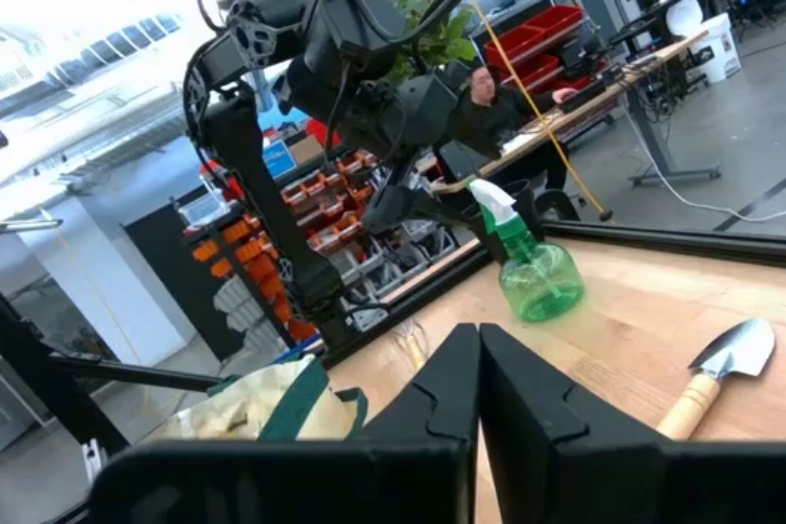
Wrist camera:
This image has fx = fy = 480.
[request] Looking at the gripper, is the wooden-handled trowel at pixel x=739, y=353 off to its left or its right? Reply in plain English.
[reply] Right, as far as I can tell.
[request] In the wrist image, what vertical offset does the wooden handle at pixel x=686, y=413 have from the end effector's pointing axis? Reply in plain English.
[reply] Approximately 139 millimetres down.
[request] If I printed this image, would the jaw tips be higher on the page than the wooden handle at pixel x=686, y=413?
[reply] Yes.
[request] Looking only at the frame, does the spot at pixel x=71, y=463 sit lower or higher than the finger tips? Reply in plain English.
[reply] In the frame, the spot at pixel x=71, y=463 appears lower than the finger tips.
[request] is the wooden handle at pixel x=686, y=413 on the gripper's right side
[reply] Yes.
